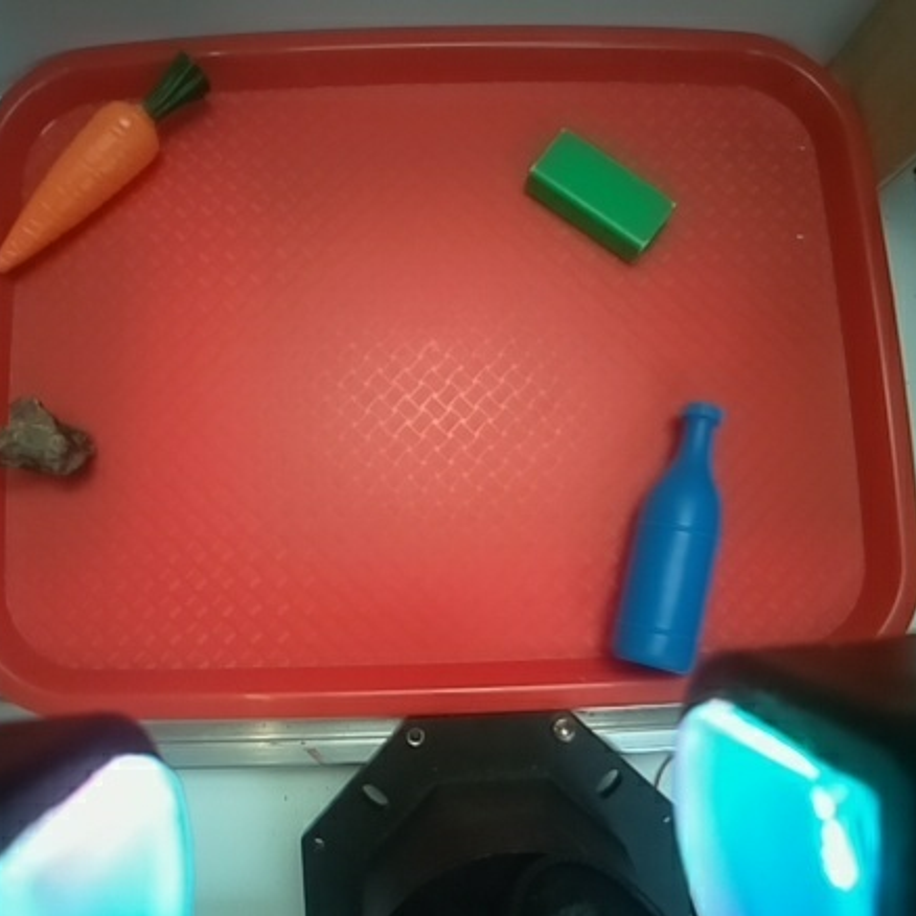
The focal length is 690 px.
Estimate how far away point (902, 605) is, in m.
0.30
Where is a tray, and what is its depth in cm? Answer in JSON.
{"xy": [429, 682], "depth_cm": 29.1}
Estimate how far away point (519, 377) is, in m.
0.32
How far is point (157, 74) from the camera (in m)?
0.32
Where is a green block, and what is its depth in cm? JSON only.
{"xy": [599, 195], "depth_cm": 31.3}
